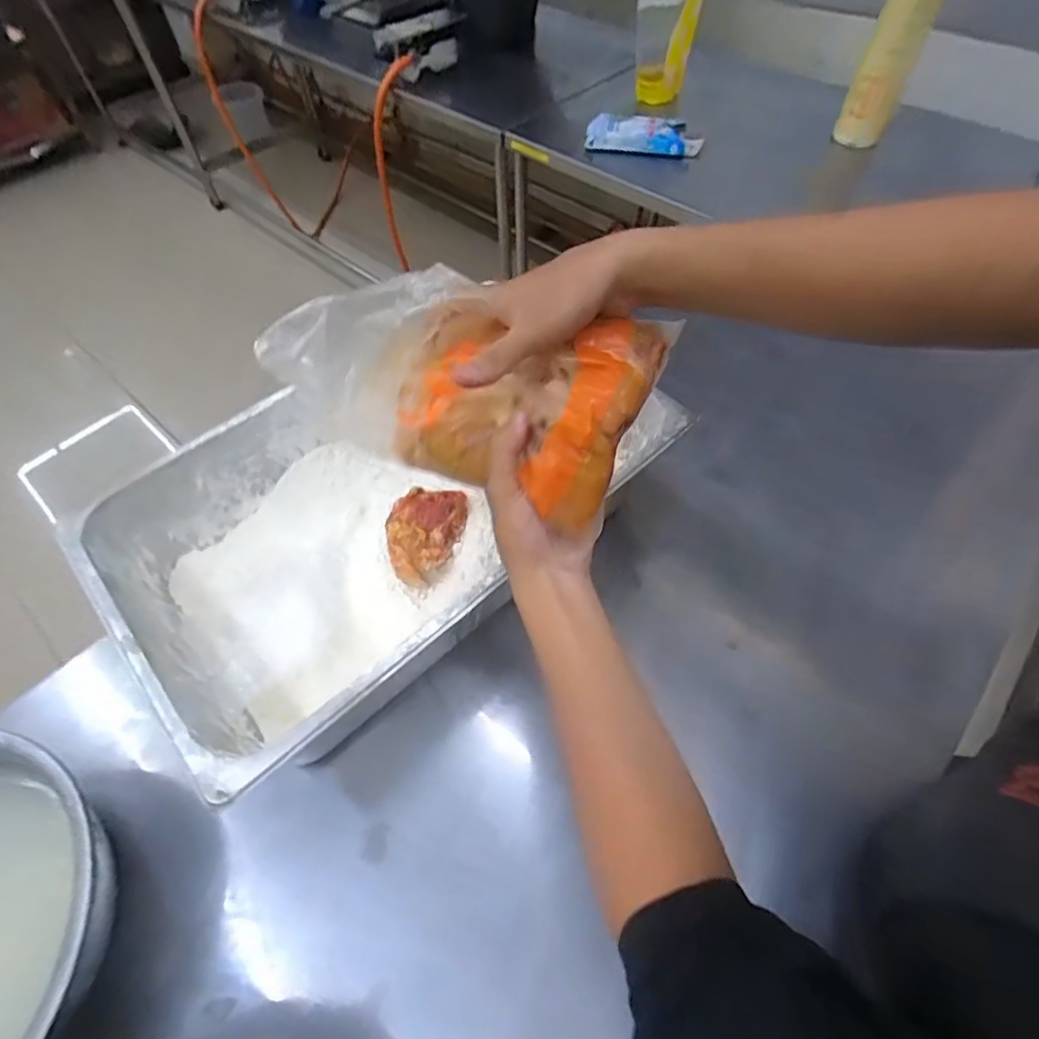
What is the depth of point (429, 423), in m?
0.360
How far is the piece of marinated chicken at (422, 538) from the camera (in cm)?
58.6
